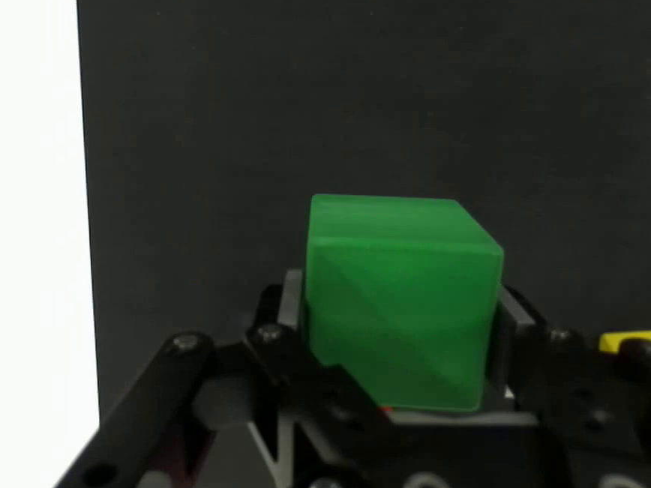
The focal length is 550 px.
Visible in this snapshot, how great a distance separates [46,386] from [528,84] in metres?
0.352

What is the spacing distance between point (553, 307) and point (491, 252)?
0.175 meters

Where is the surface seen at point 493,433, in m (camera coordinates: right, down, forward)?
(0.029, 0.033, 0.097)

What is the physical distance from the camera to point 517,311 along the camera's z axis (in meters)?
0.148

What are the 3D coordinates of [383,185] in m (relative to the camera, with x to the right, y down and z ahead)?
(0.029, -0.029, 0.277)

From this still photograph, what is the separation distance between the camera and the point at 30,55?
266mm

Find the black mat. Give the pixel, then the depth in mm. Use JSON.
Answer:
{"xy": [412, 103], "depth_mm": 256}

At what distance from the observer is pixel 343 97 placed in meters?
0.258

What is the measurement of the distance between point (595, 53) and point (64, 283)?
308 millimetres

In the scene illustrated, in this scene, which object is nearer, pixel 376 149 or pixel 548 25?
pixel 548 25

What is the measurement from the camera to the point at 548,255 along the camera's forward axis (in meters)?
0.286

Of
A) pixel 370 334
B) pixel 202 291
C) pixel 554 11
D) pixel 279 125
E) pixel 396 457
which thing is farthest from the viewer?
pixel 202 291

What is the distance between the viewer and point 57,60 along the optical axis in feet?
0.871

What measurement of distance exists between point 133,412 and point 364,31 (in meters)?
0.198

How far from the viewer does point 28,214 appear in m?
0.309

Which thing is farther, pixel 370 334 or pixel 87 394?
pixel 87 394

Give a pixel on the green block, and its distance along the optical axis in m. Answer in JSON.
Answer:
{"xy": [406, 266], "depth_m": 0.148}

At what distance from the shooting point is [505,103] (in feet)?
0.830

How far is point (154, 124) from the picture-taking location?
27.2 centimetres
